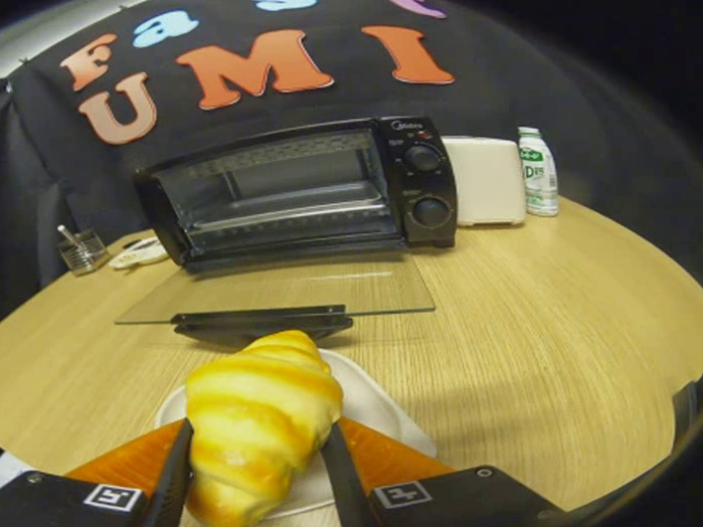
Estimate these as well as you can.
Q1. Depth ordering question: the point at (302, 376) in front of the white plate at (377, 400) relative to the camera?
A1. yes

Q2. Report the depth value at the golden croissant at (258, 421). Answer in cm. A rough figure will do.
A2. about 10 cm

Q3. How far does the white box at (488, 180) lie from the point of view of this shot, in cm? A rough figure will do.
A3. about 39 cm

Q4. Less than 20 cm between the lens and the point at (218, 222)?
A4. no

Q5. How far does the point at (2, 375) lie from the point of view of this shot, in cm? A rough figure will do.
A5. about 22 cm

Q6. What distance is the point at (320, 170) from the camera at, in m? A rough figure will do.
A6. about 0.50 m

